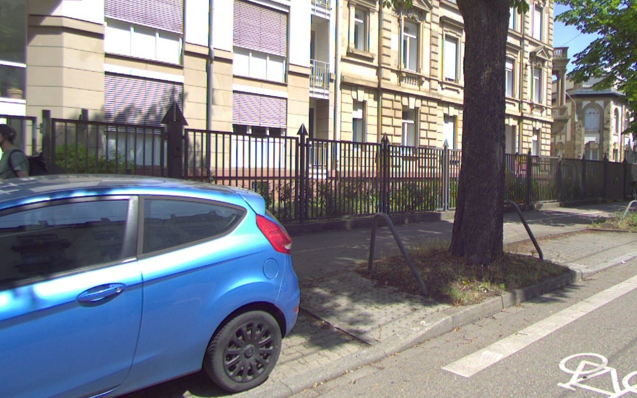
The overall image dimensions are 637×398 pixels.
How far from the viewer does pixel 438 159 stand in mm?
12672

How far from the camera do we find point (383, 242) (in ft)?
28.2

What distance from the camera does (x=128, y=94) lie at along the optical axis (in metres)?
13.2

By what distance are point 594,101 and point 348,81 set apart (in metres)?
29.4

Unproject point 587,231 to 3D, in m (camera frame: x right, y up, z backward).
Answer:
(7.03, -0.82, -11.48)

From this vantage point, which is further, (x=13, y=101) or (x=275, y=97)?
(x=275, y=97)

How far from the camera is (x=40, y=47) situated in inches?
476

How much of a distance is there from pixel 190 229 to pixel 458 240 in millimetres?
4164

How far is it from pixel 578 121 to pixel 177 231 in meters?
41.7

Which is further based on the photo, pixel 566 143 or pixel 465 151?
pixel 566 143

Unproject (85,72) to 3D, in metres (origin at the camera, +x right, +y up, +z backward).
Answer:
(-6.05, 3.18, -12.43)

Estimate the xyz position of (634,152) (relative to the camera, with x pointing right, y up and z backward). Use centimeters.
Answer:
(2975, 419, -4061)

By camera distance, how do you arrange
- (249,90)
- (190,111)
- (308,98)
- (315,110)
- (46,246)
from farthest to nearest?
(315,110) → (308,98) → (249,90) → (190,111) → (46,246)

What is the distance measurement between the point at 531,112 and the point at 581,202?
1017cm

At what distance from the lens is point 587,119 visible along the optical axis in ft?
122

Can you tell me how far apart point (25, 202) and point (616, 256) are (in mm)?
8992

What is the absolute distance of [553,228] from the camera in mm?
11127

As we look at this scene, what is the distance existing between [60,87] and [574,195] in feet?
61.4

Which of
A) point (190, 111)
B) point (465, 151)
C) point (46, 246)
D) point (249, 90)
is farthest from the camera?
point (249, 90)

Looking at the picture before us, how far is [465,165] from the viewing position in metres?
6.46

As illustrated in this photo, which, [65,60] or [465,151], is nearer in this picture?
[465,151]

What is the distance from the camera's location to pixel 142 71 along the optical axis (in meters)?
13.3

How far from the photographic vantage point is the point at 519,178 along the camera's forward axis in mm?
15961
